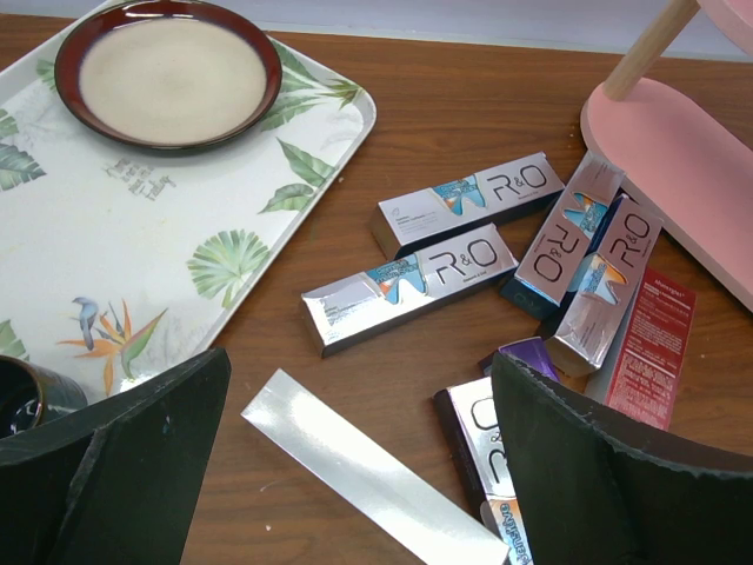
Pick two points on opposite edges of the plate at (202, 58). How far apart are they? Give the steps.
Physical size ~ 20.2 cm
Opposite edges: (54, 74), (280, 74)
Apparent size = 280 - 54 = 226 px
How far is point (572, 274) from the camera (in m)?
0.410
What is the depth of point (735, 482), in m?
0.048
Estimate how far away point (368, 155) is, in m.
0.473
